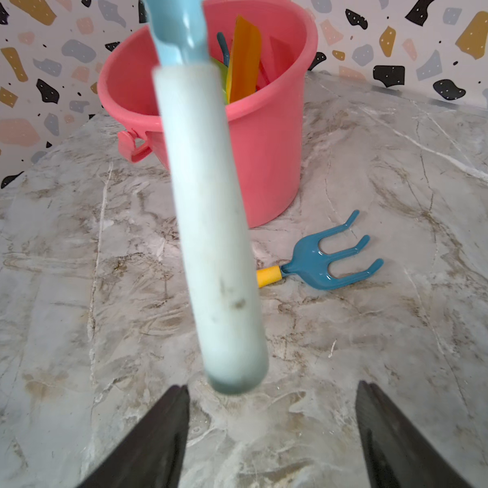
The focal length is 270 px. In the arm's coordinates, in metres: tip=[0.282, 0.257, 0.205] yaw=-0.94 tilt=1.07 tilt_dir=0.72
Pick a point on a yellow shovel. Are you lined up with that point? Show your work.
Yellow shovel: at (246, 59)
Spot straight below the gripper: (307, 427)
Error right in the image ≈ -0.038 m
Error up in the image ≈ 0.299 m
Image right, in the arm's axes = (cos(yaw), sin(yaw)) = (cos(-0.94), sin(-0.94)) = (0.590, -0.808)
Image up, in the arm's axes = (-sin(yaw), cos(yaw)) = (0.808, 0.590)
Move = error right · image right + error up · image up = -0.038 · (0.590, -0.808) + 0.299 · (0.808, 0.590) = (0.219, 0.207) m
New position = tip + move = (0.282, 0.257) + (0.219, 0.207) = (0.501, 0.464) m
Distance to move = √(0.219² + 0.207²) = 0.301 m
Lined up (within 0.02 m)? 0.301 ≥ 0.02, so no
